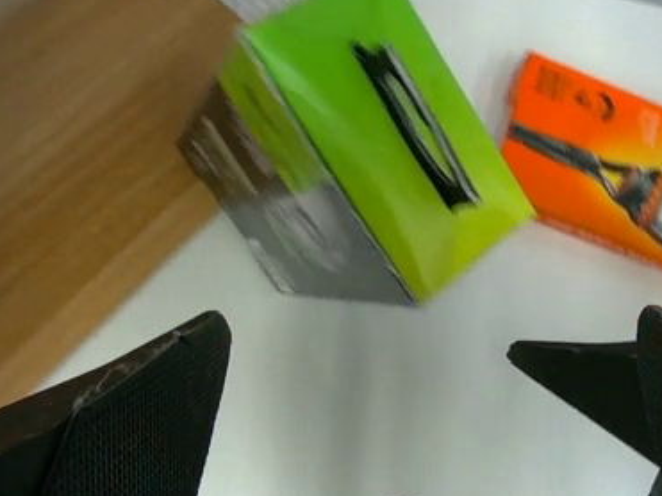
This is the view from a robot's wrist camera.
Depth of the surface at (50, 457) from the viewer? Roughly 0.087 meters.
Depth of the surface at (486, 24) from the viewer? Roughly 0.445 meters.
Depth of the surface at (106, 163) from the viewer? Roughly 0.377 meters.
